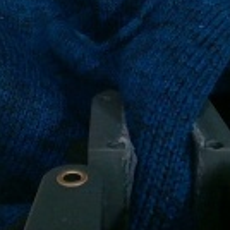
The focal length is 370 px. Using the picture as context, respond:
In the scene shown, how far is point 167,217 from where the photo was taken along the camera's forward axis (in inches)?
3.19

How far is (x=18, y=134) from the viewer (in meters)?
0.106

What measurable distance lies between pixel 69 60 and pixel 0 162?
3.9 cm

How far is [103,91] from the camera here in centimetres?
11.8

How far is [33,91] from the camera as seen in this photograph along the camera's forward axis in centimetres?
11.0

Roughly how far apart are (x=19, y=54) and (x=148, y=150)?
5.8 centimetres

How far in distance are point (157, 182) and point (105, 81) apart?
4.8cm

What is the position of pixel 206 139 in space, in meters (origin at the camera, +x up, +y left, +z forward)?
(-0.005, -0.020, 0.080)

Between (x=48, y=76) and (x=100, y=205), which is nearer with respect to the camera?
(x=100, y=205)

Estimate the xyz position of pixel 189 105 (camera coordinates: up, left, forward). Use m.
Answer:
(0.002, -0.018, 0.088)

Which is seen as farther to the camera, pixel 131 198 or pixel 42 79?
pixel 42 79

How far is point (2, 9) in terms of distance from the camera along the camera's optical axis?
128 millimetres

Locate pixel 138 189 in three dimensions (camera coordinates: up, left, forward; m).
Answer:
(-0.016, -0.005, 0.083)

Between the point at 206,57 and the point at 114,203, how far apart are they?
4.2cm

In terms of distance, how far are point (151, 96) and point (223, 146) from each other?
0.021 metres

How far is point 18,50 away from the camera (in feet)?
0.393

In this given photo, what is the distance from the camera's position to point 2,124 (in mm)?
105

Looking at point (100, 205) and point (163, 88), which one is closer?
point (100, 205)

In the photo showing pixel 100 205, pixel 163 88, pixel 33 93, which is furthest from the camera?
pixel 33 93

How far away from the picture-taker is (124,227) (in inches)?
3.18

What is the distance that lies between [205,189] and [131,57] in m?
0.040

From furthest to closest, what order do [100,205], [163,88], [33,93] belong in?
[33,93]
[163,88]
[100,205]

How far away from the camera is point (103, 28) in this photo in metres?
0.128
